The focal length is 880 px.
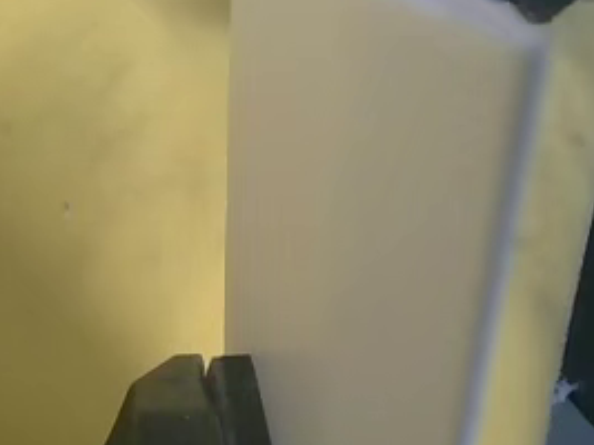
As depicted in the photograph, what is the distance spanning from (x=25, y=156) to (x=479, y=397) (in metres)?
0.103

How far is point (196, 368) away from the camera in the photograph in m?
0.086

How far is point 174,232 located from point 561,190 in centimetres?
14.4

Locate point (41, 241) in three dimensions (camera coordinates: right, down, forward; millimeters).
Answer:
(-38, 2, 126)

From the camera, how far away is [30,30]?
0.482 feet

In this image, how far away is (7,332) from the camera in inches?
4.50

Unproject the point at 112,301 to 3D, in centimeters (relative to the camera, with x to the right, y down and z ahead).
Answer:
(-2.8, 1.2, 13.0)

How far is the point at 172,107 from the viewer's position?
162 mm

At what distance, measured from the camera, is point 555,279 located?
0.752 feet

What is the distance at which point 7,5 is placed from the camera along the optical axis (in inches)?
5.77

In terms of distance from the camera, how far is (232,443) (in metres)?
0.068

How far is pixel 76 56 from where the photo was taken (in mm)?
151

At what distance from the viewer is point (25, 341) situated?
0.380 feet

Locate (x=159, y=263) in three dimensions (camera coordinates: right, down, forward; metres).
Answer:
(-0.022, 0.006, 0.140)

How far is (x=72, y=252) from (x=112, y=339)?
0.015 m
